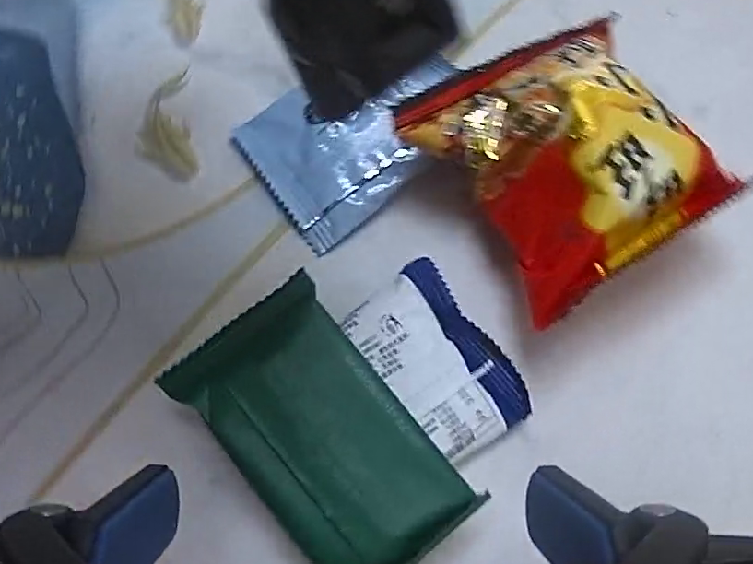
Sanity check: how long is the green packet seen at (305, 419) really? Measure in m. approx. 0.085 m
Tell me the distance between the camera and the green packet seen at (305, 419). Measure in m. approx. 0.190 m
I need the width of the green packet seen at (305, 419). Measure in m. approx. 0.047 m
